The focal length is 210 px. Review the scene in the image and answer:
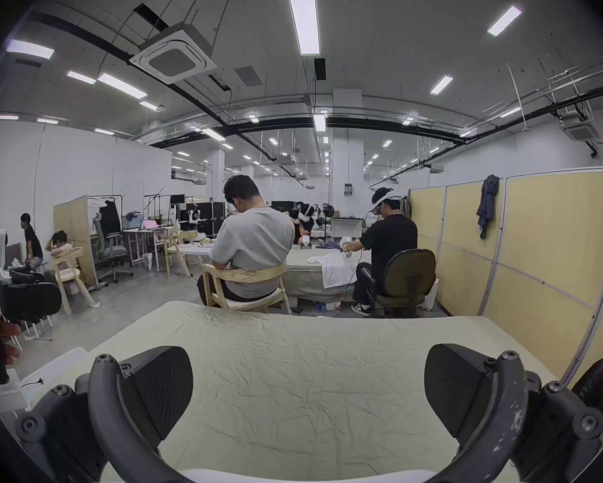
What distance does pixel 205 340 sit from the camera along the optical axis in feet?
2.61

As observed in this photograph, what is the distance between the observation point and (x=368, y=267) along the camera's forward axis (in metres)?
1.76

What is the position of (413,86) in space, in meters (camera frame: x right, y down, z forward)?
(3.543, -5.059, 4.858)

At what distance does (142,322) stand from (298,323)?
852 millimetres

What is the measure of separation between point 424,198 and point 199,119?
7.57 metres

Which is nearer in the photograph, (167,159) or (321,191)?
(167,159)

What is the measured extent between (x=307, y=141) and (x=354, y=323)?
26.916 feet

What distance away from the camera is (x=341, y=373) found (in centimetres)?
63.4

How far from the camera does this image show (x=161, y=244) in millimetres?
3200

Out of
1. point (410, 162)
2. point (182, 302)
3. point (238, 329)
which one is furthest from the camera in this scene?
point (410, 162)

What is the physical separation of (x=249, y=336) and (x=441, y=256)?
2.18 meters

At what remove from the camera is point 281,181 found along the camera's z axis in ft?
27.53

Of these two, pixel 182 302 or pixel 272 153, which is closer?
pixel 182 302

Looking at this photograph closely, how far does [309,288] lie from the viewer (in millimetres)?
2027

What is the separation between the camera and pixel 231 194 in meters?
1.15

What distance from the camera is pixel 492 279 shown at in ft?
3.69

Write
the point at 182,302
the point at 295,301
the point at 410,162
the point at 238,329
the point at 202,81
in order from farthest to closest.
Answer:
the point at 410,162 → the point at 202,81 → the point at 295,301 → the point at 182,302 → the point at 238,329

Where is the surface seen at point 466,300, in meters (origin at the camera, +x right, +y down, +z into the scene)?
(1.484, 0.531, 1.427)

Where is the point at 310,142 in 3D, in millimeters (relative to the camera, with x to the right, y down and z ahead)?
(347, -4031, 7834)

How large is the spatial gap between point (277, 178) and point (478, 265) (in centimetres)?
800.7

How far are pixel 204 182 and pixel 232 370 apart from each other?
9.19 m

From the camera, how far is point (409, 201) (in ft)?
9.36

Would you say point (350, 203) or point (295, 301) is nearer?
point (295, 301)
